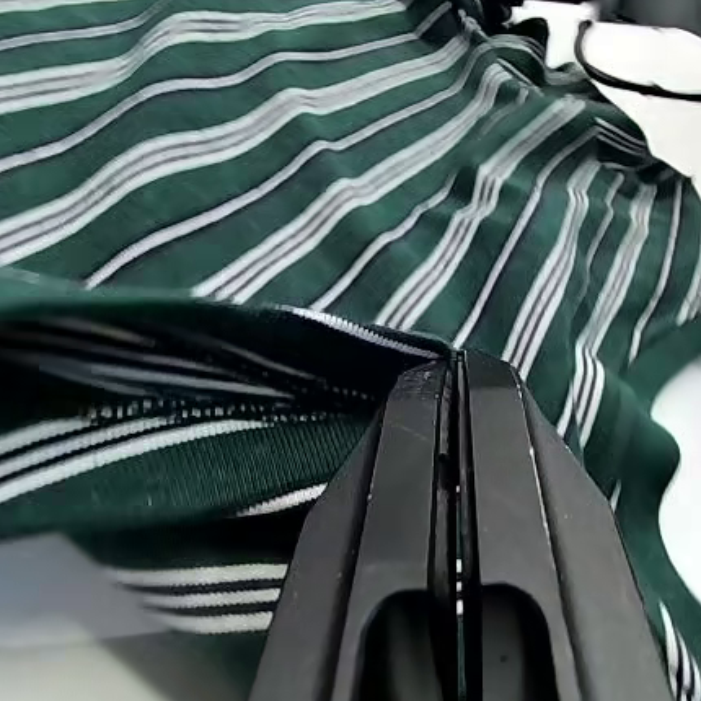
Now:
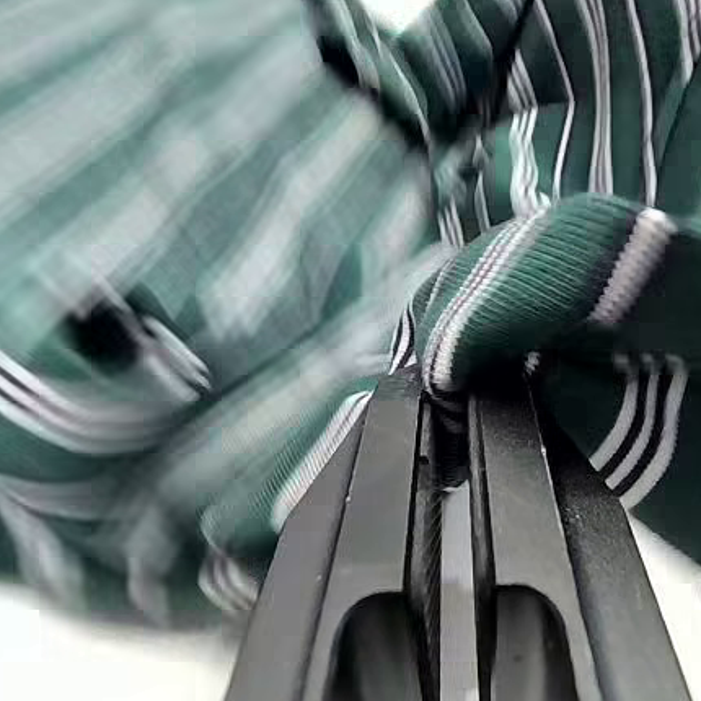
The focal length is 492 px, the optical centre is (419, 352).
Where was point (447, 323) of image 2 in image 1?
moved
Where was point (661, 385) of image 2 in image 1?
moved
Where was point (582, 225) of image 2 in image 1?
moved
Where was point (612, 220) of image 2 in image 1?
moved
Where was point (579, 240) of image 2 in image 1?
moved
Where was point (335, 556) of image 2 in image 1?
on the gripper
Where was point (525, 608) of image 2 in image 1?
on the gripper
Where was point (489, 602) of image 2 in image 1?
on the gripper
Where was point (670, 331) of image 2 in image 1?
moved
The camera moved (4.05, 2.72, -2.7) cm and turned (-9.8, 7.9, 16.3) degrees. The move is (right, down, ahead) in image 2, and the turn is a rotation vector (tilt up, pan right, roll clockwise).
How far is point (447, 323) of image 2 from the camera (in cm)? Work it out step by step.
Match in image 1: it moved, so can't triangulate
Depth ≈ 7.4 cm
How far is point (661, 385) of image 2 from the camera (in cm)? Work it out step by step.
Match in image 1: it moved, so can't triangulate
Depth ≈ 7.7 cm
